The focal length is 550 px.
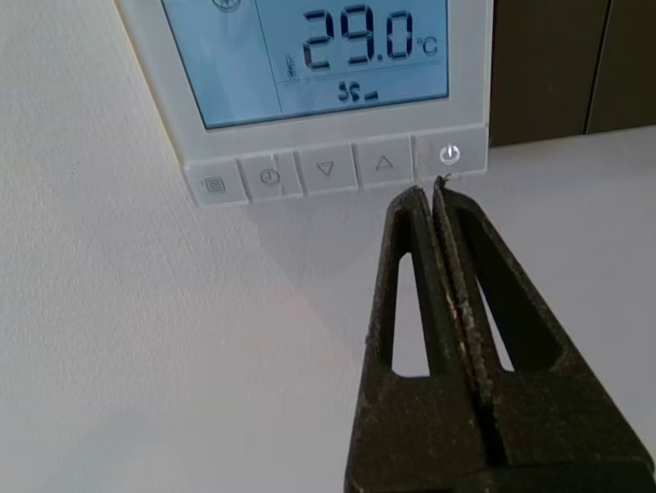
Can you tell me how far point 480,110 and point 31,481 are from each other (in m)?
0.286

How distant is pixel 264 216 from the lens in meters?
0.197

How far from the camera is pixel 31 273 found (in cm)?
20.8

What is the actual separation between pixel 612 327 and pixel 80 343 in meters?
0.225

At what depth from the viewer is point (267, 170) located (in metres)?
0.163

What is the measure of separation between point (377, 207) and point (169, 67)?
0.085 meters

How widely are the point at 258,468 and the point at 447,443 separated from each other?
24.0cm

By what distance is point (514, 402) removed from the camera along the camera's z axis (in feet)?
0.251

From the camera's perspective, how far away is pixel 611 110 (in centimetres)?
15.7

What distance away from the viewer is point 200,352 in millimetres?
237

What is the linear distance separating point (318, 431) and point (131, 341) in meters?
0.100

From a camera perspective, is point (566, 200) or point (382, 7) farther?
point (566, 200)

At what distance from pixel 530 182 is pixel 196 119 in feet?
0.364

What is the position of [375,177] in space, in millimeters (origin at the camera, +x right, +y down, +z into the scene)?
(14, -21, 166)

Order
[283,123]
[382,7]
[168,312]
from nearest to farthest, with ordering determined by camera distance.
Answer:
[382,7]
[283,123]
[168,312]

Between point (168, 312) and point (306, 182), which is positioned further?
point (168, 312)

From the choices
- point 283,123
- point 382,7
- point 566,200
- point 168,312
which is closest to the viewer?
point 382,7

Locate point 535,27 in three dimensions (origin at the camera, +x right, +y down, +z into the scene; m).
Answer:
(0.054, -0.057, 0.140)

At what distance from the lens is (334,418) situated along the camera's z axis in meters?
0.266

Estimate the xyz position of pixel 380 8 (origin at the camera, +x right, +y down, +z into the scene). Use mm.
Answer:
(13, -59, 134)

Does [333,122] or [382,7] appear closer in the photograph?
[382,7]

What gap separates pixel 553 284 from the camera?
21.6 cm

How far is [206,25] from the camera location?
0.135 meters
